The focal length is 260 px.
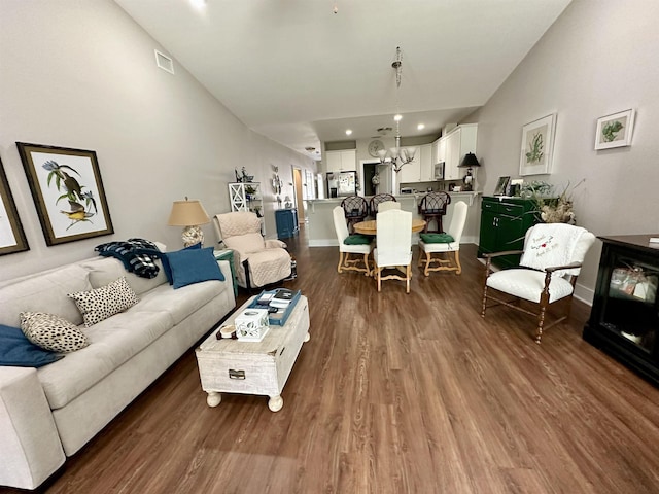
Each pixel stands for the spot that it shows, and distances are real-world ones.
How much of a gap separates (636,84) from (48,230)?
4.95m

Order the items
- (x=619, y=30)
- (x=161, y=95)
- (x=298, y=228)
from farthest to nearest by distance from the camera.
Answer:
(x=298, y=228)
(x=161, y=95)
(x=619, y=30)

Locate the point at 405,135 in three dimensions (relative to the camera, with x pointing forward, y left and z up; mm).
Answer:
(7164, -2099, 3099)

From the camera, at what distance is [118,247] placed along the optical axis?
2357 millimetres

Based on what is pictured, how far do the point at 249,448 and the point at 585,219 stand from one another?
12.0 feet

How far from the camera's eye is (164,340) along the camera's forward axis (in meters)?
1.88

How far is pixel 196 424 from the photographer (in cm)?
152

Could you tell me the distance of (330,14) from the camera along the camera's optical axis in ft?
9.56

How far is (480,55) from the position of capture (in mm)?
3539

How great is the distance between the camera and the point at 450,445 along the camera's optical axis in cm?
132

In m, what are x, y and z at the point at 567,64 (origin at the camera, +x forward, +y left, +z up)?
(2.84, -2.62, 2.01)

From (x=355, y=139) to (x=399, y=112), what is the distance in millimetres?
2557

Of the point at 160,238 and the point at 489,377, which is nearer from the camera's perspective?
the point at 489,377

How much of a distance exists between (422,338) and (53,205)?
10.7 feet

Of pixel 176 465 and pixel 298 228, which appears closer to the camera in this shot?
pixel 176 465

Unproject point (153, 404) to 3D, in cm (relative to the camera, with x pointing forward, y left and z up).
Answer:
(169, 115, -103)

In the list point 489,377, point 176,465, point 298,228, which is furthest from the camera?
point 298,228

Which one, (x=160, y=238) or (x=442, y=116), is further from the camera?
(x=442, y=116)

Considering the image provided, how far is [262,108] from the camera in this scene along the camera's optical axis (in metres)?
4.80

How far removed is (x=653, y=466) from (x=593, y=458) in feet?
0.75

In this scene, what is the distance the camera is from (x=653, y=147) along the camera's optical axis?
2.06m

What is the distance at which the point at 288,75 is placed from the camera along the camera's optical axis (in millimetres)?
3881

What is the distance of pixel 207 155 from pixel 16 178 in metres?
2.47
